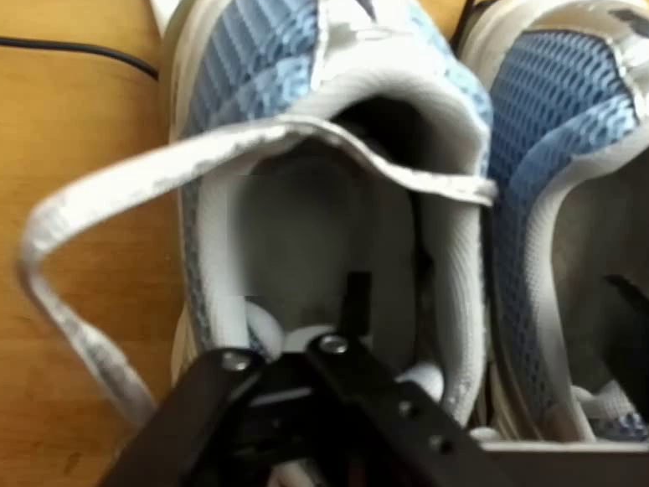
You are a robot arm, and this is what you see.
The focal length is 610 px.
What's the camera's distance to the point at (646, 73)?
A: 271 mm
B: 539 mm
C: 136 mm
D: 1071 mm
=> C
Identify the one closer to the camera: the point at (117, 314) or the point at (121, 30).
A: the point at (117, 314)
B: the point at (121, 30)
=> B
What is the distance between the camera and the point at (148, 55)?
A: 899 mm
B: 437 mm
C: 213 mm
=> C
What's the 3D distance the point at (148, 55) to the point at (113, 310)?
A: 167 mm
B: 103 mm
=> B
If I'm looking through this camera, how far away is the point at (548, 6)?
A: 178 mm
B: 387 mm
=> A
